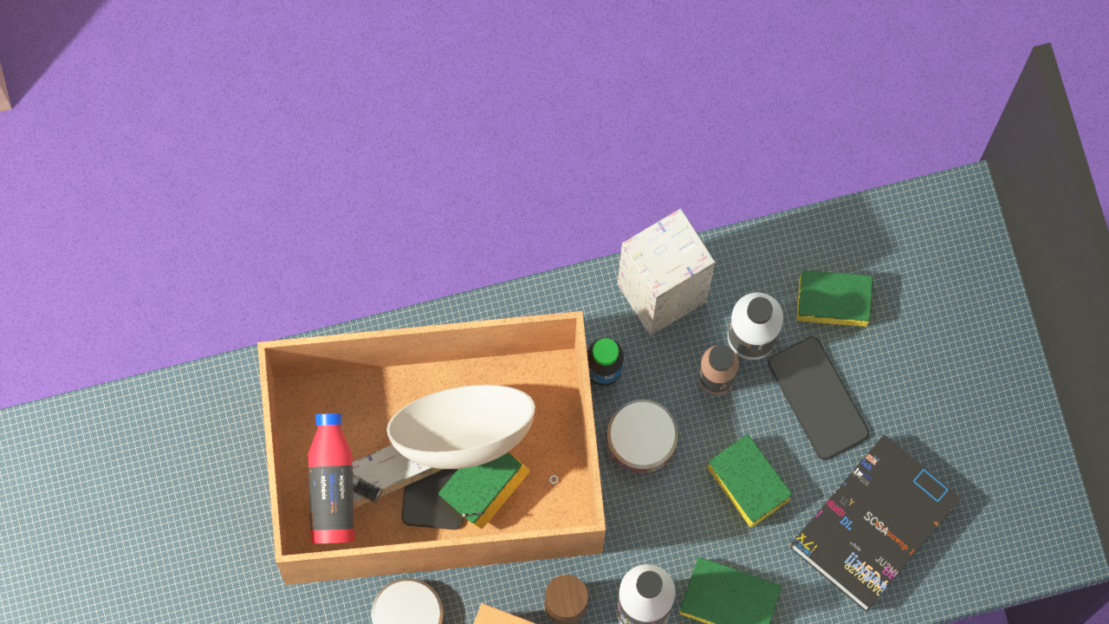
Tell me how far into the scene the cylinder at pixel 566,600 sits, measured from the camera. Answer in m. Round it. Return JSON.
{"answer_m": 4.2}
Work out how far the sponge at pixel 483,487 is from the camera's viewpoint. Answer in m. Round it. Return JSON.
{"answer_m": 4.2}
Which has the larger depth value, the point at 422,297 or the book at pixel 874,523? Return JSON.
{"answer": "point at 422,297"}
Compute the depth of the point at 252,198 in camera coordinates. Answer in m. Round it. Return JSON.
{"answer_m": 5.2}
Which is further into the scene, the point at 459,289 or the point at 108,591? Return JSON.
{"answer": "point at 459,289"}
When you look at this photo, can you tell me which of the two, the point at 722,425 or the point at 356,121, is positioned farther away from the camera that took it? Return JSON.
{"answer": "point at 356,121"}
Tell me the distance from the camera to the point at 509,555. Answer in m. Round it. Return JSON.
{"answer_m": 4.2}
